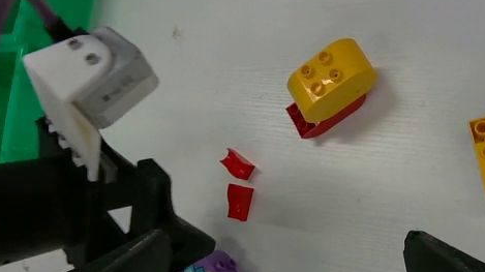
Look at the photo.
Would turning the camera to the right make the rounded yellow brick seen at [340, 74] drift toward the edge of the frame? No
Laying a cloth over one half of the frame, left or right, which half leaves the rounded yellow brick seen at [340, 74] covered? Right
